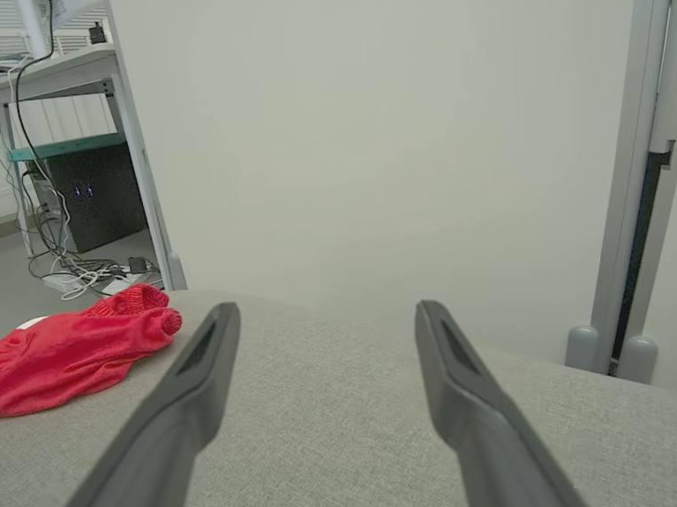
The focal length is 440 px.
Let me know the depth of pixel (260, 243). Reply in plain English.
=> The estimated depth of pixel (260, 243) from the camera is 93.9cm.
When you look at this photo, can you tell me which of the two, pixel (17, 152) or pixel (406, 466), is positioned farther away from the camera that took it? Reply in plain English.
=> For pixel (17, 152) versus pixel (406, 466), the deeper object is pixel (17, 152).
Distance of pixel (674, 212) from the lens? Reply in plain English.
=> From the lens, pixel (674, 212) is about 52.9cm away.
what depth is pixel (582, 84) at
Reply in plain English.
=> The range from the camera to pixel (582, 84) is 52.8cm.
dist pixel (17, 152) to pixel (406, 466)? Reply in plain English.
=> The estimated distance from pixel (406, 466) to pixel (17, 152) is 166.2cm.
